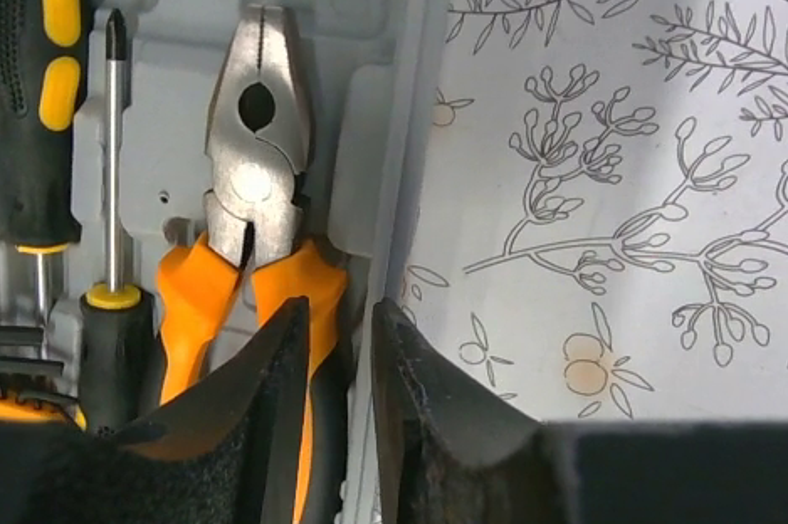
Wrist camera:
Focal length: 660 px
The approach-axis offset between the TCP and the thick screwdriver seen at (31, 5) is 0.06 metres.
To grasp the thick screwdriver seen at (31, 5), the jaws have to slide left.
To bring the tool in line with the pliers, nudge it left.
